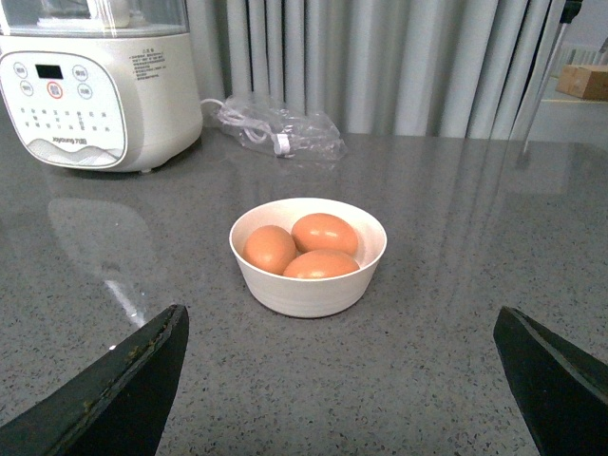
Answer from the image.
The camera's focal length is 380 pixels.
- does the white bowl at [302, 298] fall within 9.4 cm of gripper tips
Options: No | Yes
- No
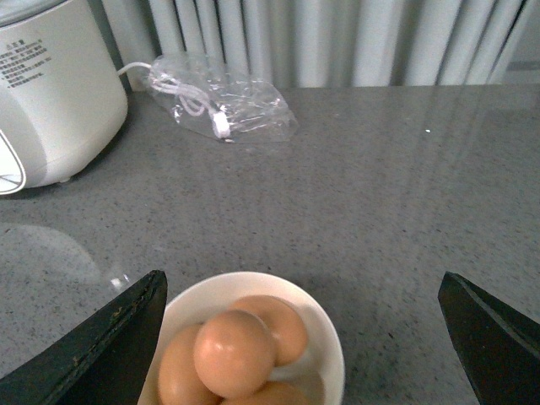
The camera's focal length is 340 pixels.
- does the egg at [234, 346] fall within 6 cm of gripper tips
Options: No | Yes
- No
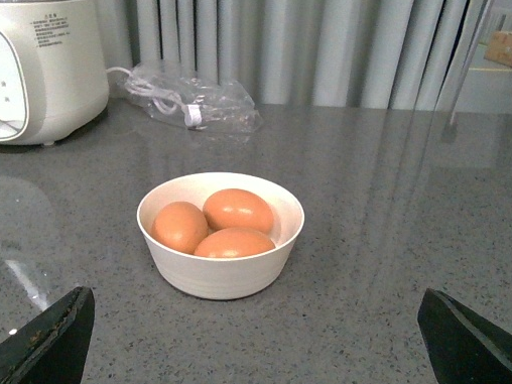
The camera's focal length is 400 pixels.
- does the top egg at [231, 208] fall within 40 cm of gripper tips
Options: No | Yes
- Yes
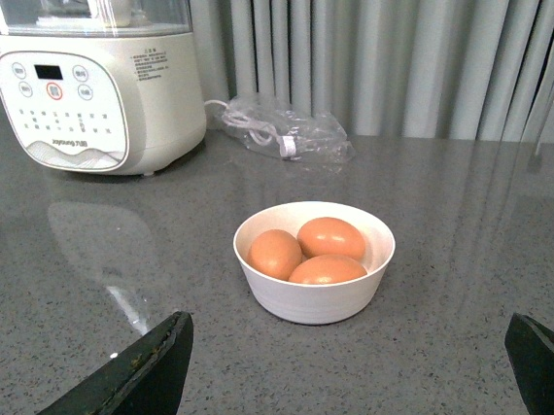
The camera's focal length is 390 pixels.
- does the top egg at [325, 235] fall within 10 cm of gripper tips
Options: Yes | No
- No
